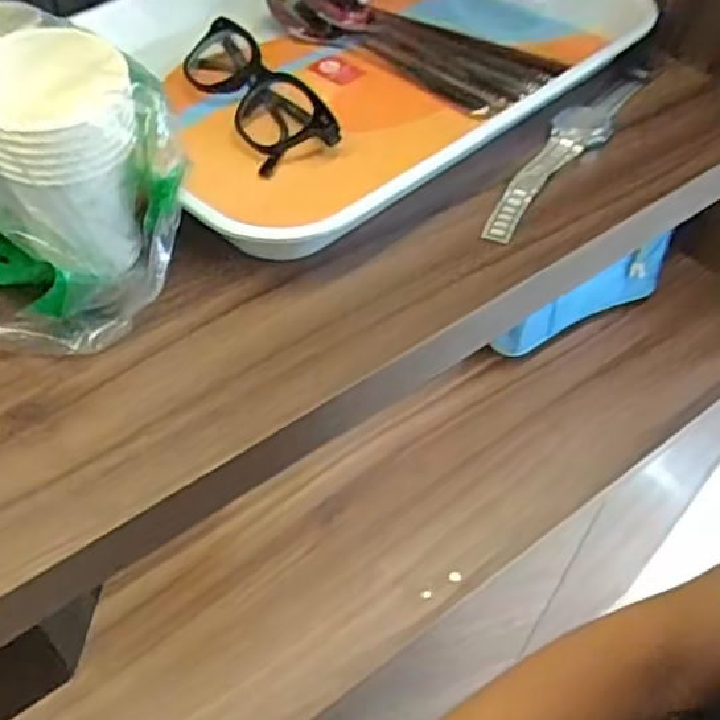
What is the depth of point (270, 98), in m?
0.466
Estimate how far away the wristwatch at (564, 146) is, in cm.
46.6
